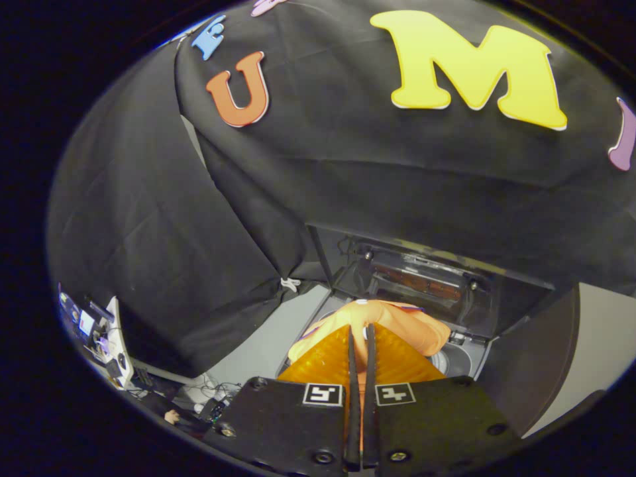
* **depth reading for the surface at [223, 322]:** 1.179 meters
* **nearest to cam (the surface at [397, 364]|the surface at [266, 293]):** the surface at [397, 364]
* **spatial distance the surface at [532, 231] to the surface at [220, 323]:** 1.612 meters
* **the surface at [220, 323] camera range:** 1.164 meters
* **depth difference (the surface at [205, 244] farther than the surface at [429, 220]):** 0.351 meters
